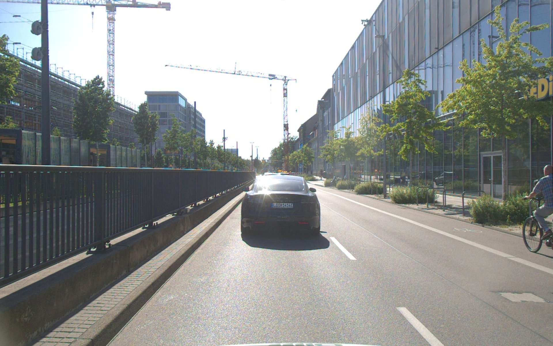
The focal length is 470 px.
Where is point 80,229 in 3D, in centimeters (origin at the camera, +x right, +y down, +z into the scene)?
(-220, 62, 510)

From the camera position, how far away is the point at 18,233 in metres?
3.78

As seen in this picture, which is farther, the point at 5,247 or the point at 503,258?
the point at 503,258

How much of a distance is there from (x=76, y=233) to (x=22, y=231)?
42.9 inches

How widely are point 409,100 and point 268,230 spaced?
17.7 m

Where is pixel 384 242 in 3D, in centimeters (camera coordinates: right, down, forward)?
(238, 158, 1068)

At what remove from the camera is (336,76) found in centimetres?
7680

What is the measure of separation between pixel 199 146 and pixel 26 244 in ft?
201

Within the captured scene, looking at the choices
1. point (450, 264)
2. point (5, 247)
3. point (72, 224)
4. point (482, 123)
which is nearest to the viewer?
point (5, 247)

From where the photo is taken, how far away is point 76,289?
452 cm

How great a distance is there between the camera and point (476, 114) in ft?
52.2

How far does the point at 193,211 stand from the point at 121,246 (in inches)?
212

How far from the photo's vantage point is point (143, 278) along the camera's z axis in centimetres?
600

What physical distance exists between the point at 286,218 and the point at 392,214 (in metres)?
8.71

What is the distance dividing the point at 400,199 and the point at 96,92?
16.9 m

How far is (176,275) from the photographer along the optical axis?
22.5 ft

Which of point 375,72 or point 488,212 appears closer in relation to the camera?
point 488,212

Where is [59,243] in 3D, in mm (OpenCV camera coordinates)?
(-2171, 688, 4565)

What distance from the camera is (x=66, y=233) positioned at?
15.5 ft

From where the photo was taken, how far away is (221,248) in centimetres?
930

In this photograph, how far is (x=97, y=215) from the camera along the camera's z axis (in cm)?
560

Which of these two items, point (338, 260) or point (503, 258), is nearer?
point (338, 260)

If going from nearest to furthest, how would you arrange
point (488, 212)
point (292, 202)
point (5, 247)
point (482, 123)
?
1. point (5, 247)
2. point (292, 202)
3. point (488, 212)
4. point (482, 123)
